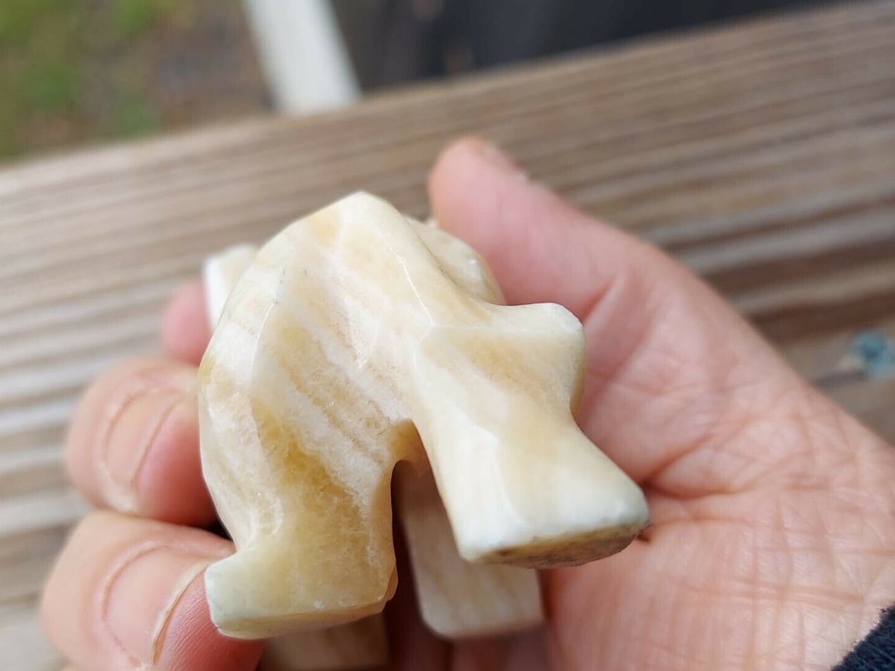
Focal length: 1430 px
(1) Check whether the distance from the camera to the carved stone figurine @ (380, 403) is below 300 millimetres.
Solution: yep
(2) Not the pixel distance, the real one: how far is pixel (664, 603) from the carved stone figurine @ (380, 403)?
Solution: Best guess: 5.2 centimetres.
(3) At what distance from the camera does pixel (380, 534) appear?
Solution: I'd say 15.0 centimetres.
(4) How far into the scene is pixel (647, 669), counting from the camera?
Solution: The camera is 17.7 centimetres from pixel (647, 669).
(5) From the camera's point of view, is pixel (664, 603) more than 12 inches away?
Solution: nope
